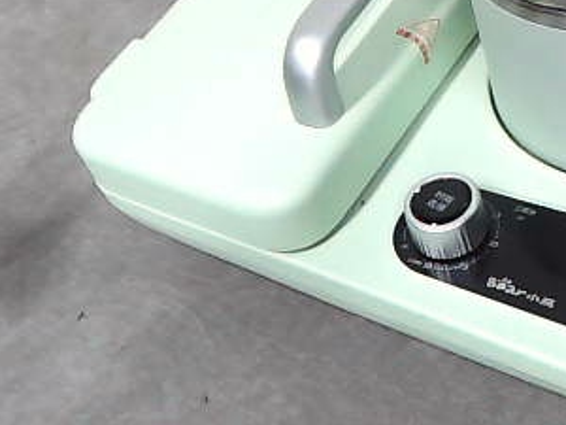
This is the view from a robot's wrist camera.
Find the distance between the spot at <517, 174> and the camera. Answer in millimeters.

380 mm

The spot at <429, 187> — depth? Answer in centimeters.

36.6 cm

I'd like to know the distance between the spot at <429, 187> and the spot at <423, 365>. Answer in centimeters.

8.9 cm

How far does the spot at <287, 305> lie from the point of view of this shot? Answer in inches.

17.7 in

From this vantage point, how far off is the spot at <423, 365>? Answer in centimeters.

39.7 cm

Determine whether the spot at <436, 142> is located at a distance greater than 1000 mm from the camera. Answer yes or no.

No

